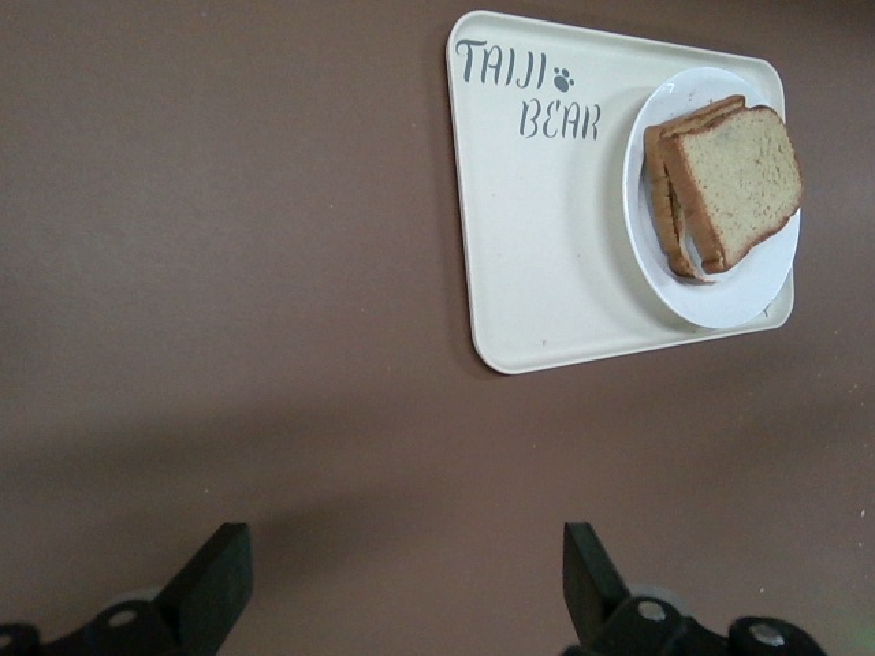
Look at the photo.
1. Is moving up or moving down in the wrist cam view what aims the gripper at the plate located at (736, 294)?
up
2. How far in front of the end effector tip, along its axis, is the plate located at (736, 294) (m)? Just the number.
0.333
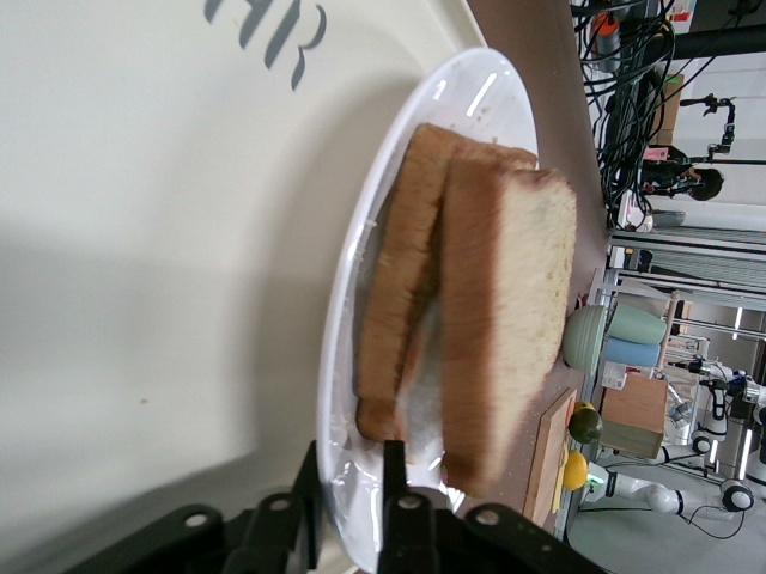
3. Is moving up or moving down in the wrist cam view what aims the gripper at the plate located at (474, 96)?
up
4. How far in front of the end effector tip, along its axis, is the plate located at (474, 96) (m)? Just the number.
0.037
